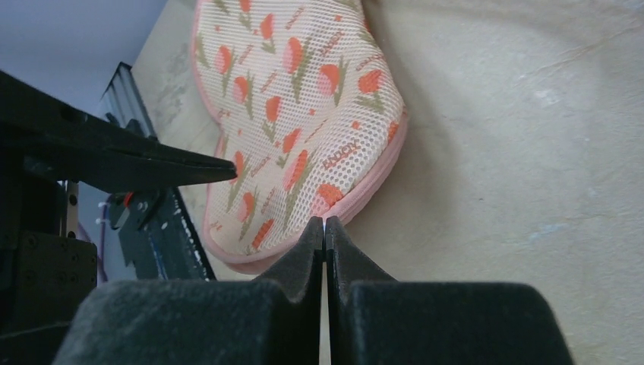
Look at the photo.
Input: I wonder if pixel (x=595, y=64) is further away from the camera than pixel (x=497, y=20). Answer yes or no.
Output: No
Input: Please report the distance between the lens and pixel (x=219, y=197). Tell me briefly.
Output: Maybe 27 cm.
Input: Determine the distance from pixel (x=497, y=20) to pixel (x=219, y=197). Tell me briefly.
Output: Straight line: 24 cm.
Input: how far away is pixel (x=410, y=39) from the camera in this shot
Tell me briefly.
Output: The depth is 25 cm.
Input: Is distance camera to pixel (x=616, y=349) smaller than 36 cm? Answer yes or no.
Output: Yes
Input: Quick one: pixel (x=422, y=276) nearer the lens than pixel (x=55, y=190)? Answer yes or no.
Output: No
